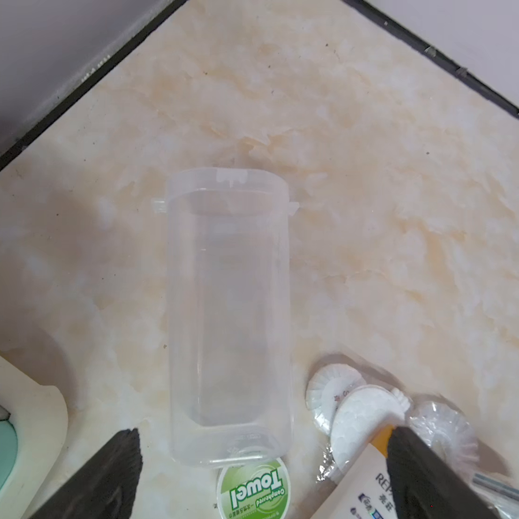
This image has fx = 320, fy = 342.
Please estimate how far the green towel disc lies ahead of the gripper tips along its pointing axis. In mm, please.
Around 52 mm forward.
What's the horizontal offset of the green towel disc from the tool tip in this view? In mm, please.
I'd say 5 mm to the left.
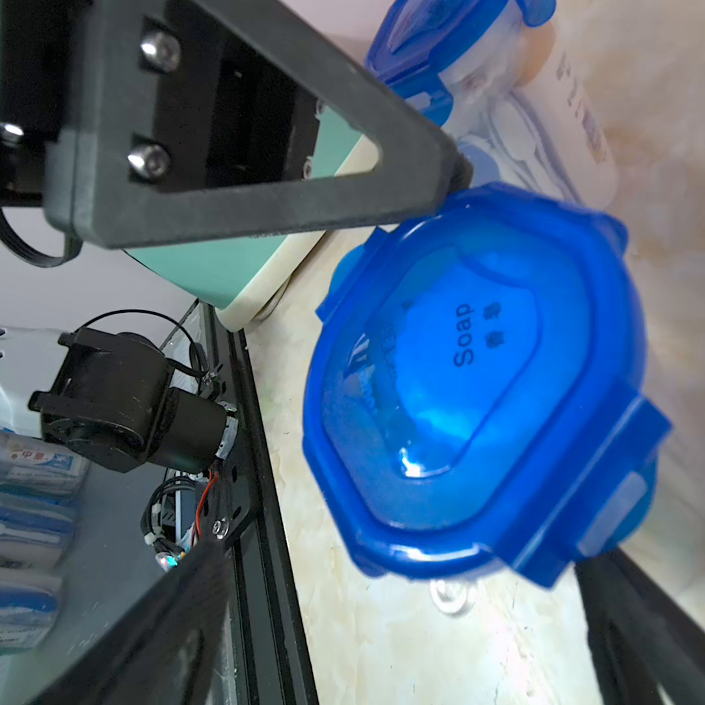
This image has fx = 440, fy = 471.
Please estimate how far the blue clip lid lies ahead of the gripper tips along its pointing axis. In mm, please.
Around 9 mm forward.
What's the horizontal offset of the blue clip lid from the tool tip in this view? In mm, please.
I'd say 14 mm to the right.
